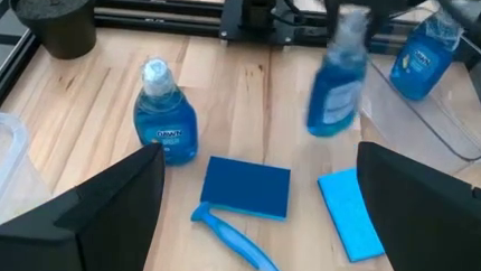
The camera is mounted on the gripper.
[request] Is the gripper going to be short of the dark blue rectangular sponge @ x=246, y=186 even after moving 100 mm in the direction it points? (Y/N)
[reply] Y
